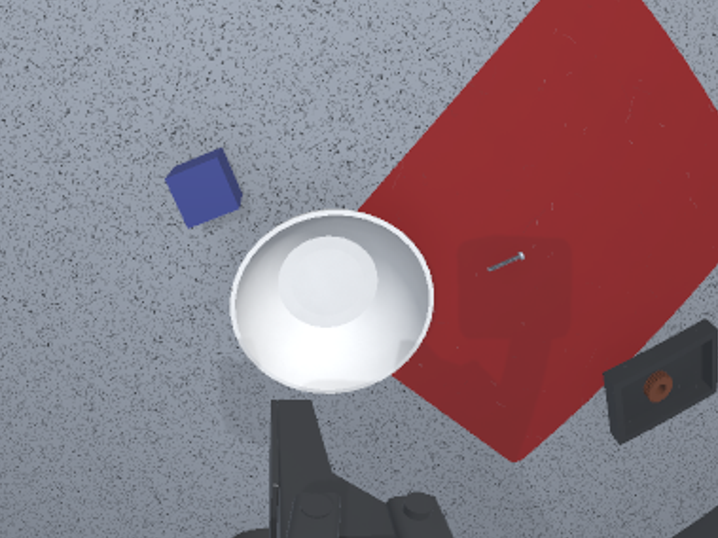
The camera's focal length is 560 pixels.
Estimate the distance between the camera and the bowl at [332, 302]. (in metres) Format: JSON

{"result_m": 0.374}

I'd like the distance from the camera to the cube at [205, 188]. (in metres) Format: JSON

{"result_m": 0.303}

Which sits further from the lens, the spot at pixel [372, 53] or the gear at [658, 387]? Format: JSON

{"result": "gear at [658, 387]"}

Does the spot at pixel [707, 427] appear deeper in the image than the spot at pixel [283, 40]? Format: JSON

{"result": true}

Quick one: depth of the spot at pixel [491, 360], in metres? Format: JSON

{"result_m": 0.415}

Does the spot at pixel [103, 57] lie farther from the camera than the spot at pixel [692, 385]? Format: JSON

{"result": false}

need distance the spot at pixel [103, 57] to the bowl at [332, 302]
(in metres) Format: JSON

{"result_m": 0.216}

